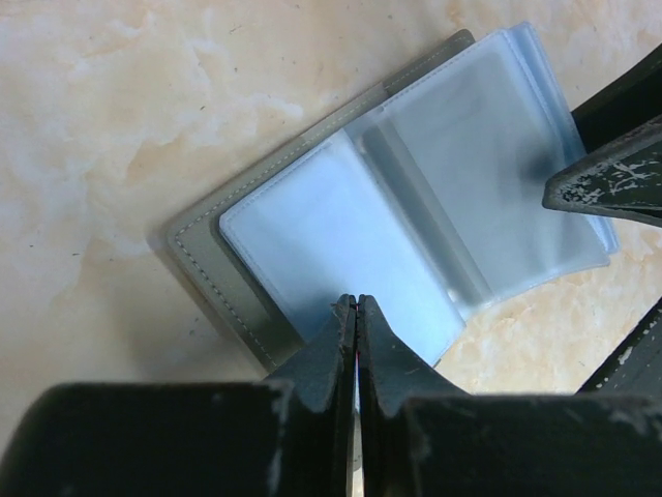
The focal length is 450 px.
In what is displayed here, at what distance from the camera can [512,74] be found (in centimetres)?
14.6

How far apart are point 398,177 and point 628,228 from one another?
0.671 feet

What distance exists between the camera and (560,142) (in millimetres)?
152

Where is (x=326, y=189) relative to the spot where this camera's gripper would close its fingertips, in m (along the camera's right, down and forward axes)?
(-0.010, -0.039, 0.005)

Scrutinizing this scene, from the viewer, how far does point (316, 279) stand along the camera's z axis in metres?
0.15

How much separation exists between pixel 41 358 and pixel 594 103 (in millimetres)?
184

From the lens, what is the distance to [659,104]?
14.1 cm

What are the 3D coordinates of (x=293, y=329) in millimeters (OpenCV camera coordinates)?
(-12, 27, 150)

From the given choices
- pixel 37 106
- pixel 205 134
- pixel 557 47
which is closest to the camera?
pixel 37 106

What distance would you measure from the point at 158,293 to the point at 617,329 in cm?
26.3

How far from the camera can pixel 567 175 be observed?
0.454ft

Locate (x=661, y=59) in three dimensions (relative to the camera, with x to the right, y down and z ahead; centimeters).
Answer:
(10.5, -6.0, 13.5)

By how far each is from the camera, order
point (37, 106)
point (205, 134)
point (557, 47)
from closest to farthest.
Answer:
point (37, 106), point (205, 134), point (557, 47)

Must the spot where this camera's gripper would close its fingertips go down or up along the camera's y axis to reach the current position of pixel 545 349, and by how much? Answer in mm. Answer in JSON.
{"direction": "down", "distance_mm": 33}

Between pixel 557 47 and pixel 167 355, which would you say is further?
pixel 557 47

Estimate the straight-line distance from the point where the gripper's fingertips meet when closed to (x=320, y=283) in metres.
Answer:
0.01

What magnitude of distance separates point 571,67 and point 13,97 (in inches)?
10.67

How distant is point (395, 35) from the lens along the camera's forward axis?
0.18 meters

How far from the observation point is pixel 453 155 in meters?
0.16

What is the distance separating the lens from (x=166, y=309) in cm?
13.2

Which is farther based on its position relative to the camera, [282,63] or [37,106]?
[282,63]

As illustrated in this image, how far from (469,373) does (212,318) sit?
0.12m

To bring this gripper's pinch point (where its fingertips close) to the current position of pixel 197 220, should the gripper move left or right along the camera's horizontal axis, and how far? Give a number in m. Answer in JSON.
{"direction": "left", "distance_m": 0.049}

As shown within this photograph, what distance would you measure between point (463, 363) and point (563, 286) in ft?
0.28

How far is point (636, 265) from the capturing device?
28.2 cm

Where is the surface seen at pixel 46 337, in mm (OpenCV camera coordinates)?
(-72, 23, 117)

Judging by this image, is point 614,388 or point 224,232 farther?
point 614,388
